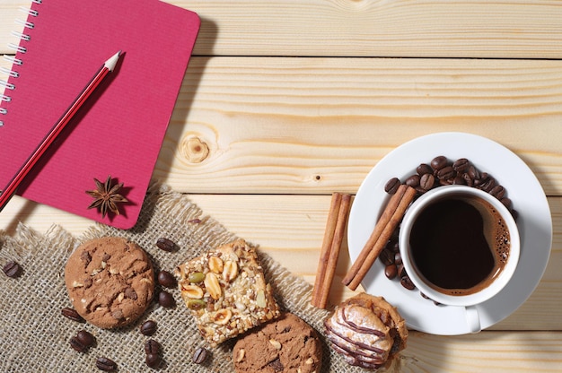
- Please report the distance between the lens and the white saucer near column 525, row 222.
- 0.604 m
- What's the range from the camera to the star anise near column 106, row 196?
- 0.625 m
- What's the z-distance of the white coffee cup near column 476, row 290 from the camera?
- 0.593 m
